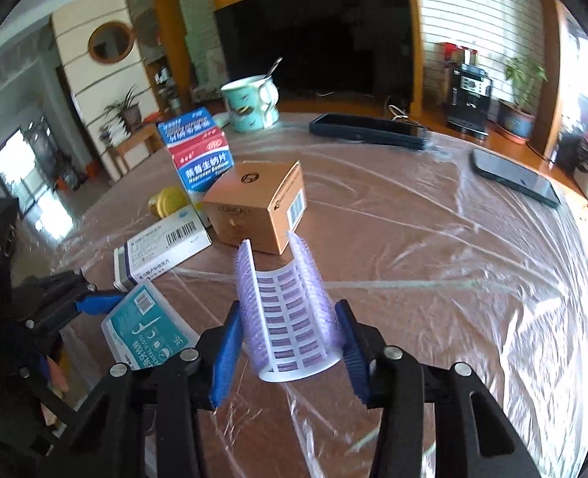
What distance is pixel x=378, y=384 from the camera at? about 2.5 inches
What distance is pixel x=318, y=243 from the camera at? about 7.4 inches
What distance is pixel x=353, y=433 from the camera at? about 3.8 inches
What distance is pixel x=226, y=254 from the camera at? about 7.6 inches
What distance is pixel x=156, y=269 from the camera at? about 7.2 inches
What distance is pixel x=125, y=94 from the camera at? about 72.2 inches
